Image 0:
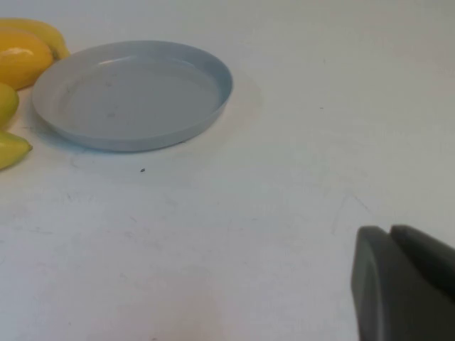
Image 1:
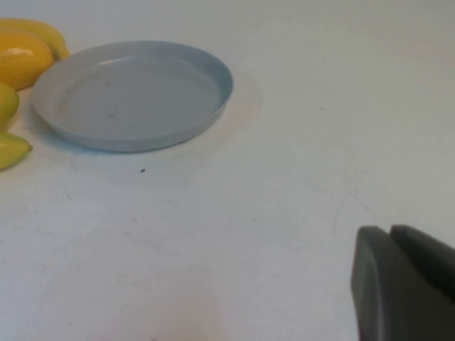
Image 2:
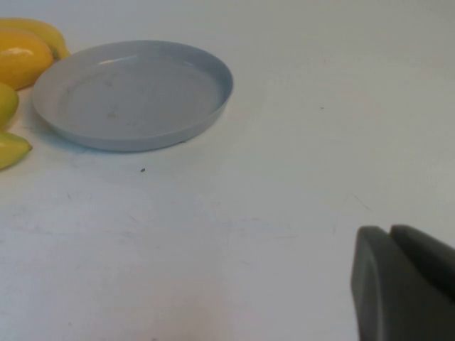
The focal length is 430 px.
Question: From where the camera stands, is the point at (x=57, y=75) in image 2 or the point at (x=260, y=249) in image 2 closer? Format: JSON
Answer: {"estimate": "point at (x=260, y=249) in image 2"}

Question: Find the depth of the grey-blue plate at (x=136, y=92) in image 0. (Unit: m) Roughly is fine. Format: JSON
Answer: {"estimate_m": 0.45}

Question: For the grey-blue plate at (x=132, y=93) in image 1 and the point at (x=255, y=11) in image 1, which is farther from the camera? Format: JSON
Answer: {"estimate": "point at (x=255, y=11) in image 1"}

